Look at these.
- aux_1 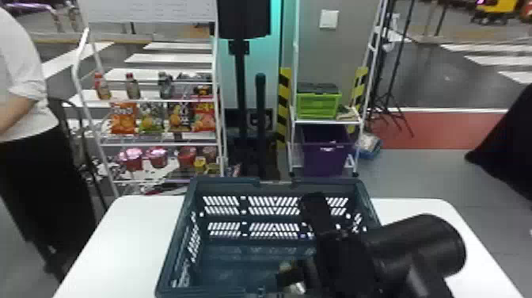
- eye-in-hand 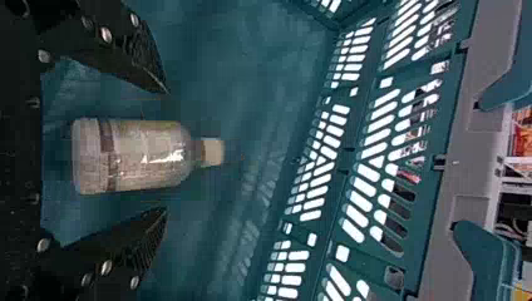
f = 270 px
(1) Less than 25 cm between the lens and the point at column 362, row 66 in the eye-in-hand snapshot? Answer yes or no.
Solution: no
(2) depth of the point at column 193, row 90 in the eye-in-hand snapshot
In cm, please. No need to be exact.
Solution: 32
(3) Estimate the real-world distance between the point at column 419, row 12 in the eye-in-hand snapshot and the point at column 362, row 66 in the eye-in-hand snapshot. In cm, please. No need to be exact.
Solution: 7
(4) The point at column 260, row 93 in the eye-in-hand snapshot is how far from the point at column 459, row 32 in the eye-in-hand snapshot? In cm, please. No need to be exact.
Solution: 21
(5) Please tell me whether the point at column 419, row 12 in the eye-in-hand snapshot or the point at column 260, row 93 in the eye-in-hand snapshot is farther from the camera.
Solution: point at column 260, row 93 in the eye-in-hand snapshot
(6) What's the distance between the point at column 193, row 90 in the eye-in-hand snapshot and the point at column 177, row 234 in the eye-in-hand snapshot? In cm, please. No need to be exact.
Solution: 16
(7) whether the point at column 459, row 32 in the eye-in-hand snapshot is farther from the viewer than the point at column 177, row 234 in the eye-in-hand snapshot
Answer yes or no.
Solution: no
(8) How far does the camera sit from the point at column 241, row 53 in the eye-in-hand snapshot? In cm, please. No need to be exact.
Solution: 34
